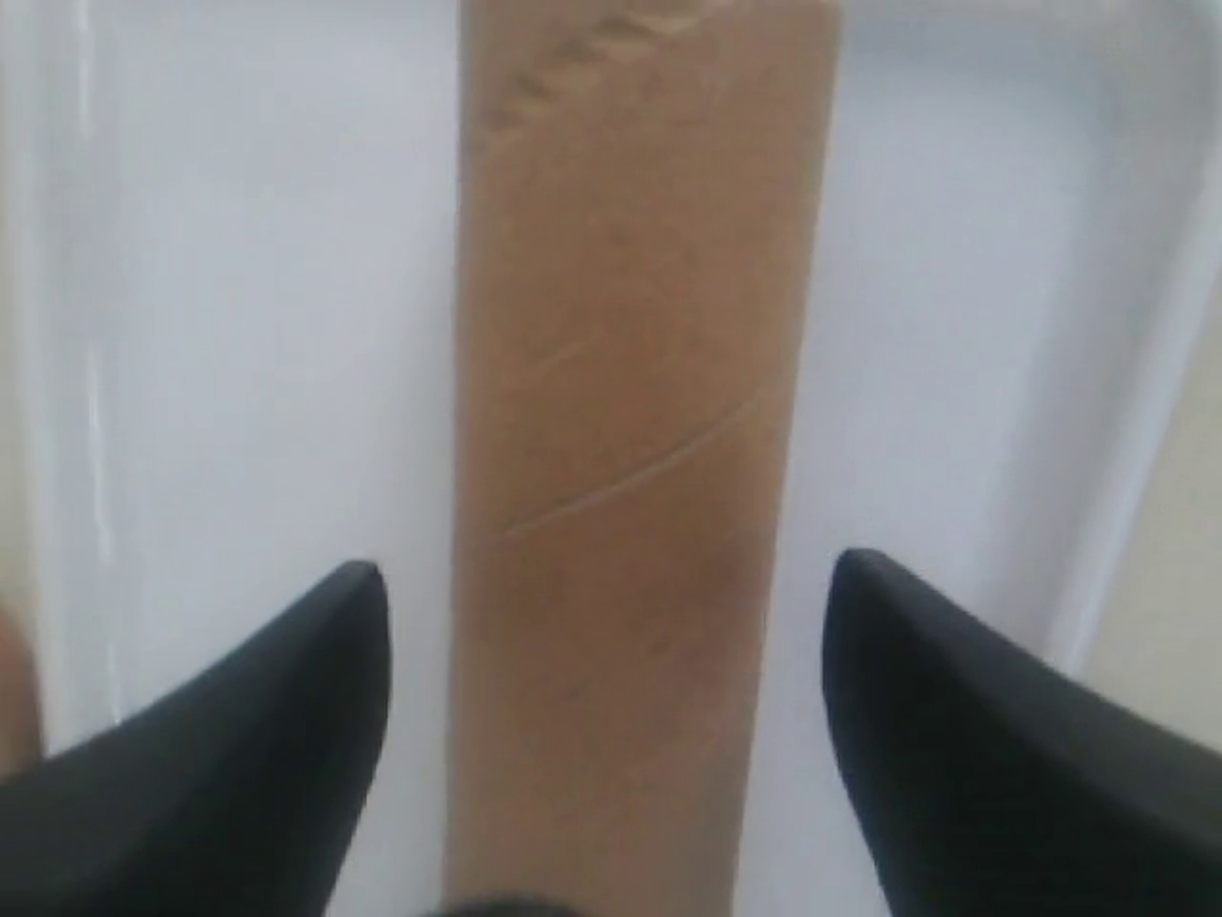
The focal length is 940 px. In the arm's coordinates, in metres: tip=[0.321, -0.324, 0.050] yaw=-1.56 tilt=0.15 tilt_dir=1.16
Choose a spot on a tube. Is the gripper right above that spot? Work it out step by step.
Tube: pixel (638, 383)
Going straight down, the gripper lands at: (620, 666)
Gap right in the picture ≈ 0.002 m
Gap up in the picture ≈ 0.037 m
Picture right, in the arm's axes = (cos(yaw), sin(yaw)) = (cos(-1.56), sin(-1.56)) = (0.011, -1.000)
Picture up, in the arm's axes = (-sin(yaw), cos(yaw)) = (1.000, 0.011)
Move = gap right × picture right + gap up × picture up = 0.002 × (0.011, -1.000) + 0.037 × (1.000, 0.011) = (0.037, -0.002) m
New position = tip + move = (0.321, -0.324) + (0.037, -0.002) = (0.358, -0.326) m
Length of the move = √(0.037² + (-0.002)²) = 0.037 m
Lined up (within 0.02 m)? 0.037 ≥ 0.02, so no
